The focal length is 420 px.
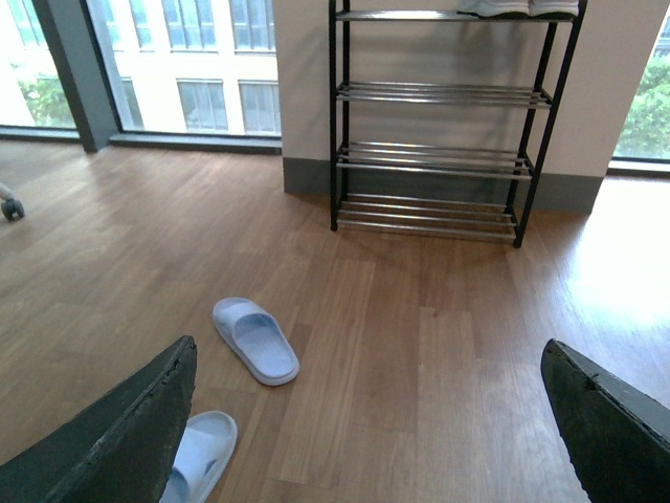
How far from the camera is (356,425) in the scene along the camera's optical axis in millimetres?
657

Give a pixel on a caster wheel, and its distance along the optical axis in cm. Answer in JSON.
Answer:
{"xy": [13, 209], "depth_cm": 122.0}

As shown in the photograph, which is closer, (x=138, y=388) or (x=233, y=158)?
(x=138, y=388)

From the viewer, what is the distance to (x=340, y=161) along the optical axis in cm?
121.7

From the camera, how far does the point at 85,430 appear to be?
0.220 ft

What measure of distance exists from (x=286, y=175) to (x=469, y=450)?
0.995 meters

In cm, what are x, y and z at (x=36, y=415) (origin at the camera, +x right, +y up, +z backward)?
(-49.1, -26.1, -67.7)

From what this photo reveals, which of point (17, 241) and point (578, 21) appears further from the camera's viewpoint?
point (17, 241)

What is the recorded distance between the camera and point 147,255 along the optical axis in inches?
41.59

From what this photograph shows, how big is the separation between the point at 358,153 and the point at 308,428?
871 mm

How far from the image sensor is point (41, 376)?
740mm

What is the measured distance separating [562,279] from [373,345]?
512 millimetres

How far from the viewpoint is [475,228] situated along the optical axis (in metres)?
1.186

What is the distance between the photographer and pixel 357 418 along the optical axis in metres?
0.668

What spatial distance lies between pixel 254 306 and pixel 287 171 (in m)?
0.643

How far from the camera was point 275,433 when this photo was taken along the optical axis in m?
0.650

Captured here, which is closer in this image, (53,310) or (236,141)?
(53,310)

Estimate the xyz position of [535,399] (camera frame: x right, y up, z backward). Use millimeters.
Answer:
(334, -239, -691)

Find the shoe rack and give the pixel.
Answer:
[429, 157]
